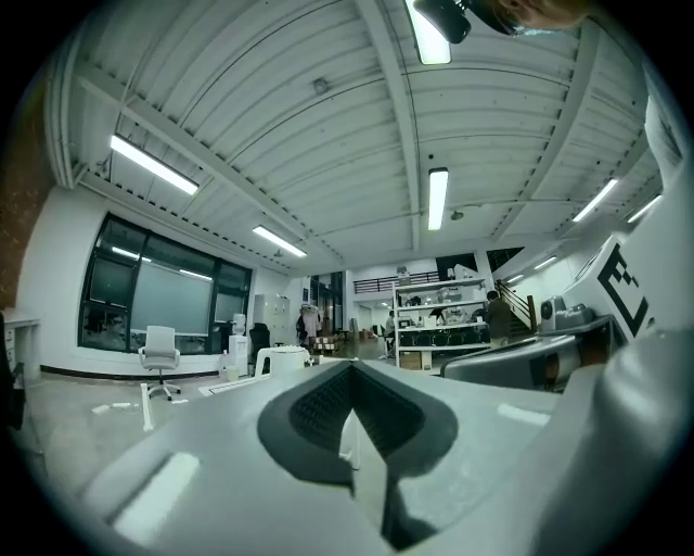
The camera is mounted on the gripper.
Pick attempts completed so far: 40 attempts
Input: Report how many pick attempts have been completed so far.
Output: 40 attempts have been completed so far.
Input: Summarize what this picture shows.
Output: A fisheye view of a large, bright workshop-like room with dark gripper fingers over a pale surface in front, and an office chair, shelves and people in the background.
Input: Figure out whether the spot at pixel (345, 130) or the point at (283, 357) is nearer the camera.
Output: the point at (283, 357)
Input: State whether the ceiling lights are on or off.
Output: The ceiling lights are on.
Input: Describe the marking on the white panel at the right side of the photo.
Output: Bold black angular shapes
